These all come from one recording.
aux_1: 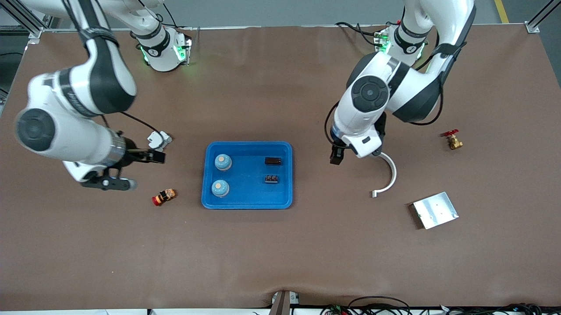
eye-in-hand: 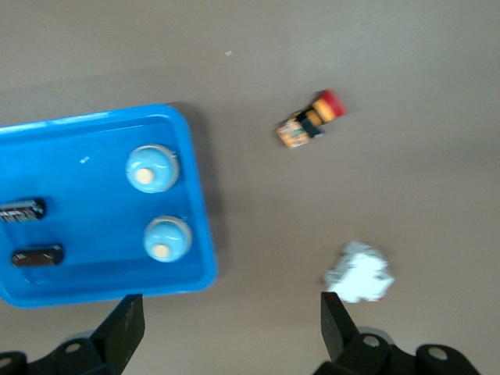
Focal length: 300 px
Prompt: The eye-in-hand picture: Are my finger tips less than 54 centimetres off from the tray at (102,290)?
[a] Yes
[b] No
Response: a

